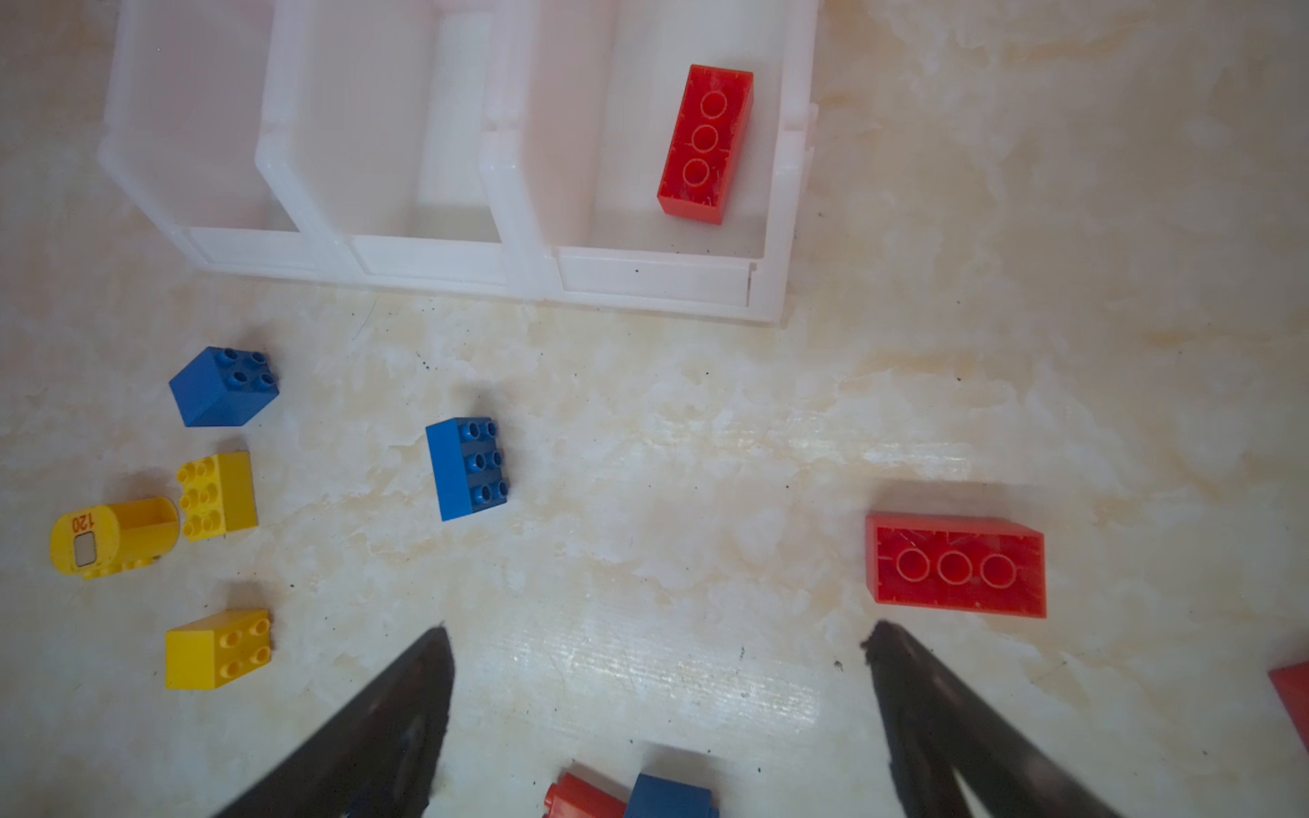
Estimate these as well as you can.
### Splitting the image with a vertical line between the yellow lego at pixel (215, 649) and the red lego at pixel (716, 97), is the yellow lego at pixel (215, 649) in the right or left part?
Left

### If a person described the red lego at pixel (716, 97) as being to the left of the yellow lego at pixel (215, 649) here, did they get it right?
No

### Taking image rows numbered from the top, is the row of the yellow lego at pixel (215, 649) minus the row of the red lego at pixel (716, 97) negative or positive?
Positive

